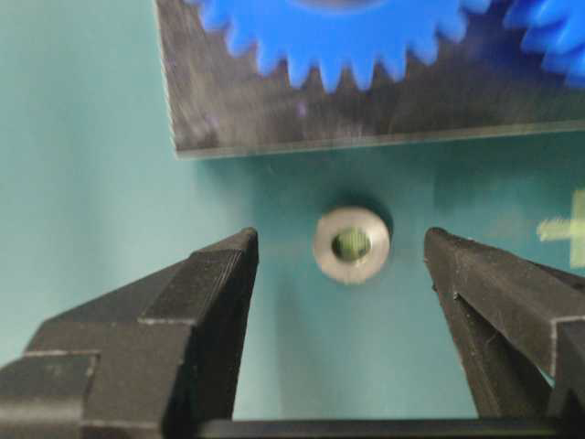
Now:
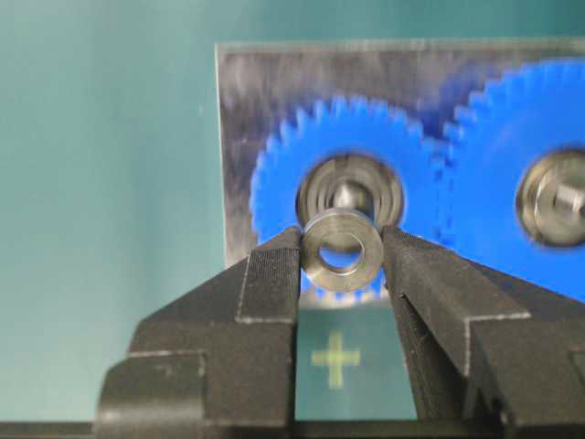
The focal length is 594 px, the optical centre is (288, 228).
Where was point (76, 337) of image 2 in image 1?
out of view
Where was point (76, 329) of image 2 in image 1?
out of view
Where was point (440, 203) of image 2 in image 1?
out of view
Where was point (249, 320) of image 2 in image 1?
on the gripper
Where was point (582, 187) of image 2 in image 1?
out of view
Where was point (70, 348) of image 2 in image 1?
out of view
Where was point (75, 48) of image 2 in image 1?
out of view
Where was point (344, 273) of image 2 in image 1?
moved
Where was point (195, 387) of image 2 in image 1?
on the gripper
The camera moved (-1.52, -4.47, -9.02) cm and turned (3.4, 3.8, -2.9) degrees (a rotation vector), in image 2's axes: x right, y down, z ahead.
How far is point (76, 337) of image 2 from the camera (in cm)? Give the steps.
Match in image 1: out of view, so can't triangulate
Estimated depth: about 26.8 cm
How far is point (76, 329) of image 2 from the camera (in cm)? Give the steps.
Match in image 1: out of view, so can't triangulate
Estimated depth: about 26.7 cm
